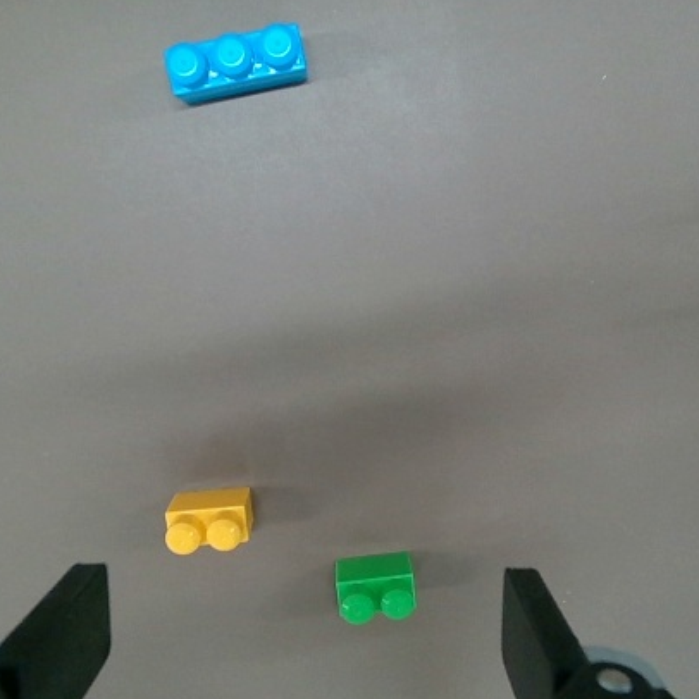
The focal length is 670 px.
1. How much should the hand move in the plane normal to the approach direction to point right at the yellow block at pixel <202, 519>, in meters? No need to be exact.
Left by 0.11m, then down by 0.12m.
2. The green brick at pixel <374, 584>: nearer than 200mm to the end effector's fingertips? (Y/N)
N.
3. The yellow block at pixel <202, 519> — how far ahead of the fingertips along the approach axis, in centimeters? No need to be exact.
Approx. 34cm.
